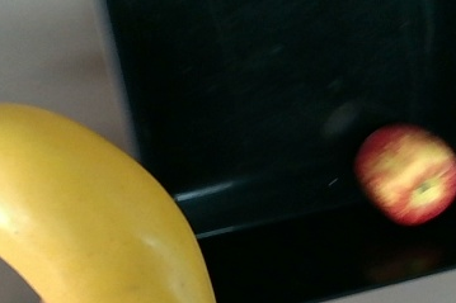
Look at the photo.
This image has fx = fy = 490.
**Question:** If only the left half of the picture were blacked out, would the banana be mostly blacked out too?
1: no
2: yes
**Answer:** 2

**Question:** To move the apple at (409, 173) farther from the middle of the picture, which way would it have to go, right or left?
1: left
2: right
**Answer:** 2

**Question:** Starting at the camera, which would the arm touch after the longer straight move, the banana or the apple?
1: the banana
2: the apple
**Answer:** 2

**Question:** In a swap of the banana and the apple, is the banana's trip across the image toward the right or left?
1: right
2: left
**Answer:** 1

